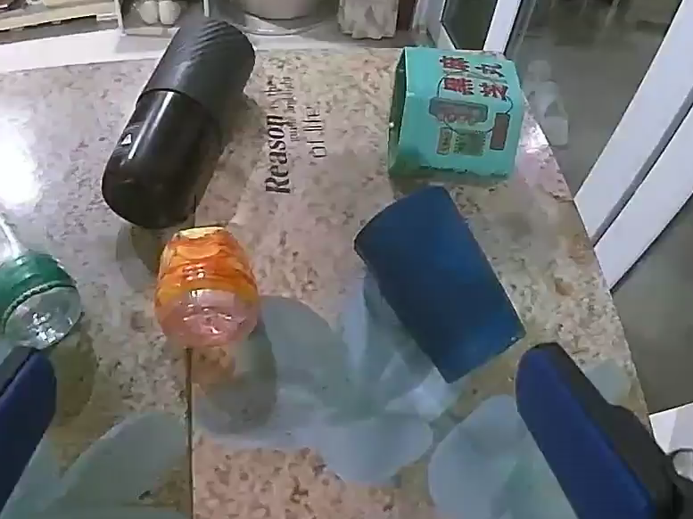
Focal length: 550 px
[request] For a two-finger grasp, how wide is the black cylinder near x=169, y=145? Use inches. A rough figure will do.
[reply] 3
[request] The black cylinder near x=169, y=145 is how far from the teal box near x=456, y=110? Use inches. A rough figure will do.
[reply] 8
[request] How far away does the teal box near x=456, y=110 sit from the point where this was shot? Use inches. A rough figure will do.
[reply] 15
